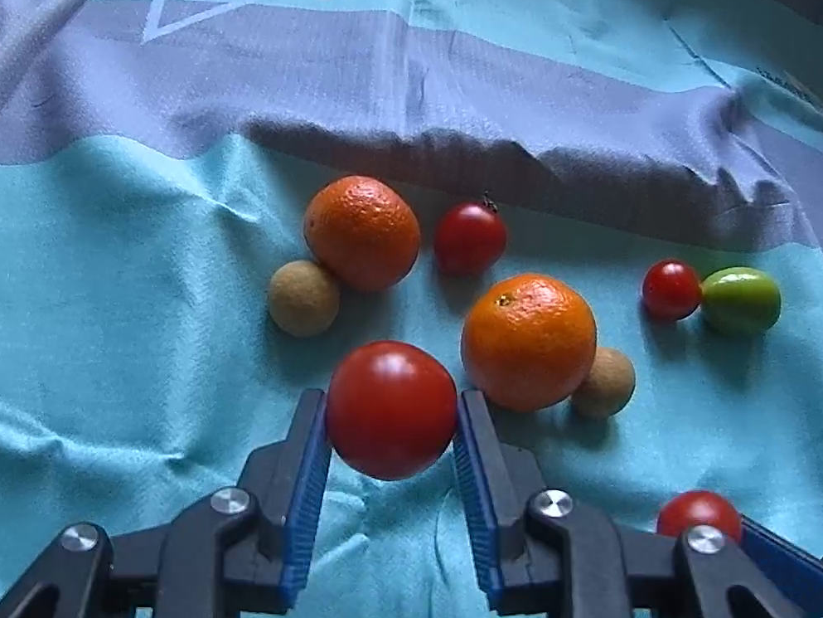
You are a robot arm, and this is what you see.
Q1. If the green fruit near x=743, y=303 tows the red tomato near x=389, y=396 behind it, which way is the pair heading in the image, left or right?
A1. Right

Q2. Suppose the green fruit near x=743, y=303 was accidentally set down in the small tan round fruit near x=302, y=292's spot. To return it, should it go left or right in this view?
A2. Right

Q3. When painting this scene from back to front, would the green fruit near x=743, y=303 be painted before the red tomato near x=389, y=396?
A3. Yes

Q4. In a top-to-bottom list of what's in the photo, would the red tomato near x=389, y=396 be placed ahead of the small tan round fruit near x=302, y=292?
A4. No

